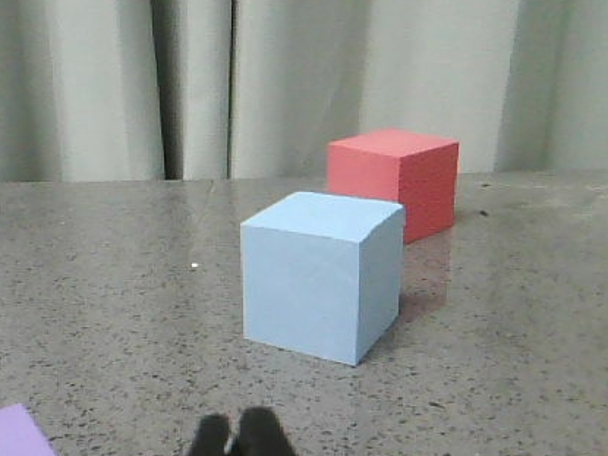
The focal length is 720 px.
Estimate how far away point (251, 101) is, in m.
0.609
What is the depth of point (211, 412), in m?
0.300
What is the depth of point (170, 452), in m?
0.276
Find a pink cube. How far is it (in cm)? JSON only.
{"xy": [405, 167], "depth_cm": 45.1}
